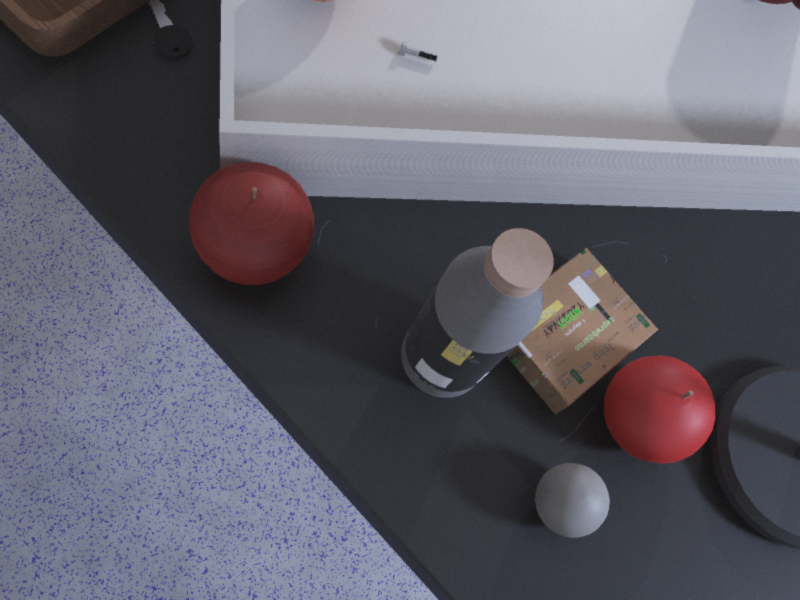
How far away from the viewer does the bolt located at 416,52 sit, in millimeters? 610
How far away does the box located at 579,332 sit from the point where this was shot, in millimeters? 540
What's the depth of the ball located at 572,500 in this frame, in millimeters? 484
